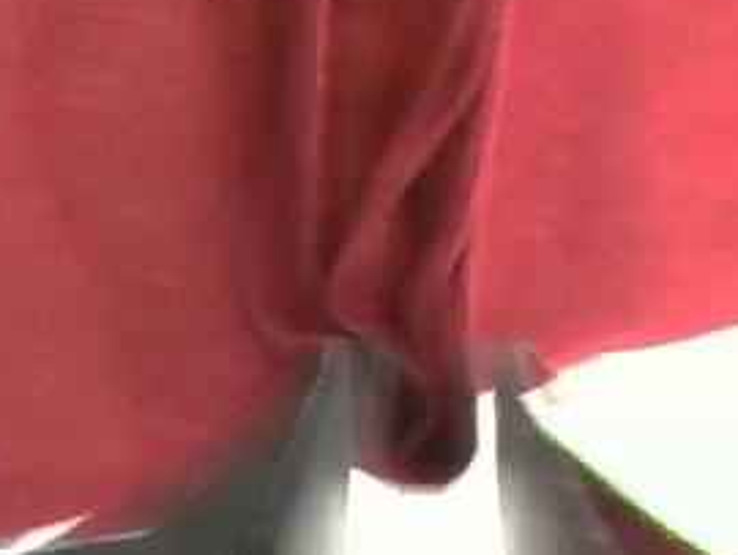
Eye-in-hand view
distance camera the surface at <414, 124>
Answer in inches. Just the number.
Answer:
6
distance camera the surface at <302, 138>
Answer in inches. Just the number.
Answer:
6
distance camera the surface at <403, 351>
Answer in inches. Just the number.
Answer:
7
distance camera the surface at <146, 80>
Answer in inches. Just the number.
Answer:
6
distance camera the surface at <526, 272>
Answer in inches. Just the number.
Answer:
7
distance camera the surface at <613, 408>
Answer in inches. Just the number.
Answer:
8
